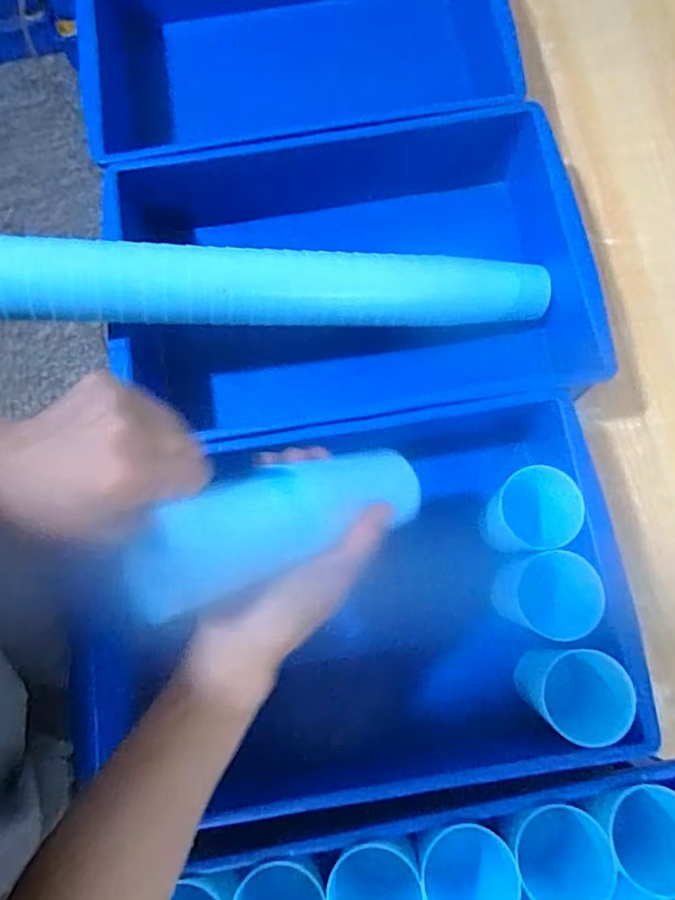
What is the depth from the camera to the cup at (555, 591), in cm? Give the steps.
Edge pixels: (491, 596), (605, 596)
Actual size across the line of sight ≈ 9.4 cm
Apparent size = 605 - 491 = 114 px
Focal length ≈ 610 px
Distance = focal length * actual size / apparent size = 610 * 9.4 / 114 = 50.3 cm
